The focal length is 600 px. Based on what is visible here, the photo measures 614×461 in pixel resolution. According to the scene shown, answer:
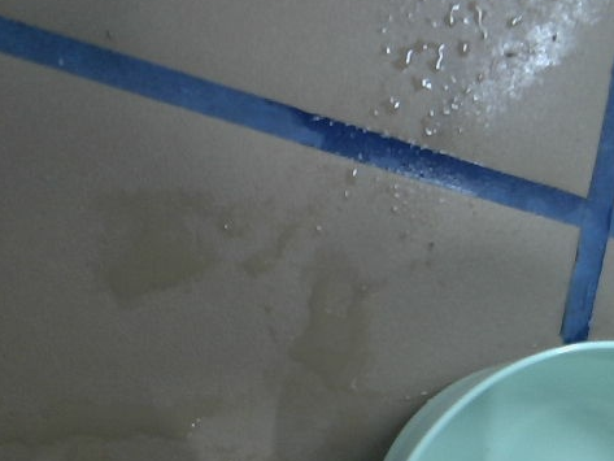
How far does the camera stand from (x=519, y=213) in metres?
0.185

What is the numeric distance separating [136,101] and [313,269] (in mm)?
69

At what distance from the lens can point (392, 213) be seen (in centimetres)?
18.0

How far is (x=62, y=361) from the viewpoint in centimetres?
16.6

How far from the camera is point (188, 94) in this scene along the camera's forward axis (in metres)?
0.177

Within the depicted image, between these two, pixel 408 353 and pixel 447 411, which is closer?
pixel 447 411

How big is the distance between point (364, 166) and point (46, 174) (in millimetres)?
89

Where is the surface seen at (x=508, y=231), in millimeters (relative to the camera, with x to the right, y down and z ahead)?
(62, 0, 184)

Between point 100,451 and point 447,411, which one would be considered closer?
point 447,411

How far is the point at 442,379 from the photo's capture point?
177mm

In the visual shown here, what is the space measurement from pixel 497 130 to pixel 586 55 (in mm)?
41

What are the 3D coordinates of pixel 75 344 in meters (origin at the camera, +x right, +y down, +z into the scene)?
(-0.062, 0.031, 0.167)

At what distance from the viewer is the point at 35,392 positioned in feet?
0.539

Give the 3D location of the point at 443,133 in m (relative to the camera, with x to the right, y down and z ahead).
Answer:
(0.042, -0.030, 0.184)

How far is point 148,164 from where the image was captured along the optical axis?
0.570ft

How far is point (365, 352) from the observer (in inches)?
6.90

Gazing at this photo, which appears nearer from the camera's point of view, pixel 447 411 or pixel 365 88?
pixel 447 411

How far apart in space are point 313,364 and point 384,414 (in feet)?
0.085

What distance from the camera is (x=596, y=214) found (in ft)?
0.616

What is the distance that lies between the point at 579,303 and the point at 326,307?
0.264 feet

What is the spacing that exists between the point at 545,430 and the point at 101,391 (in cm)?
12.6
